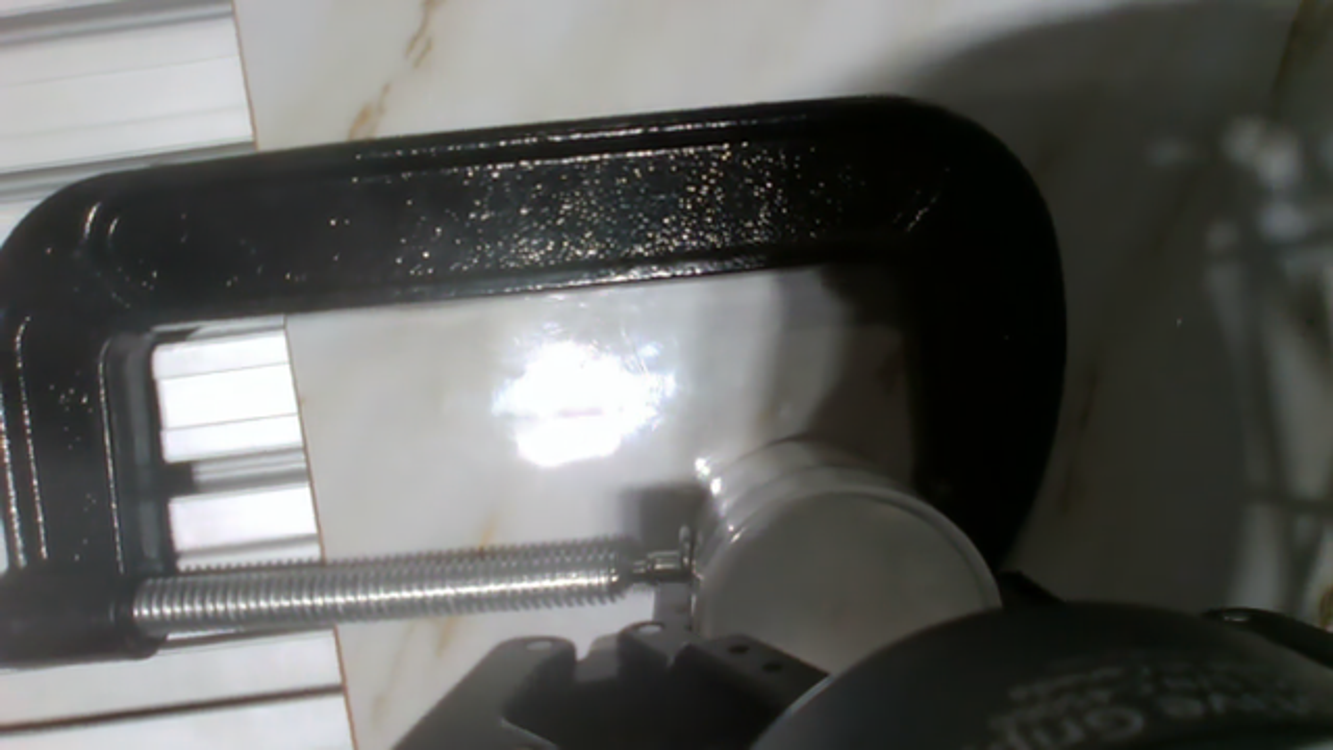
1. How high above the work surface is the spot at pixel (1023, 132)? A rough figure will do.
about 0 cm
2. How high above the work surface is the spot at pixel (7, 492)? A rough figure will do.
about 2 cm
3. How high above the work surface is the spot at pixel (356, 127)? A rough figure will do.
about 0 cm
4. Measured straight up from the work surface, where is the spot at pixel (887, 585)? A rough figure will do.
about 7 cm
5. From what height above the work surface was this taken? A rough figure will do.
about 27 cm
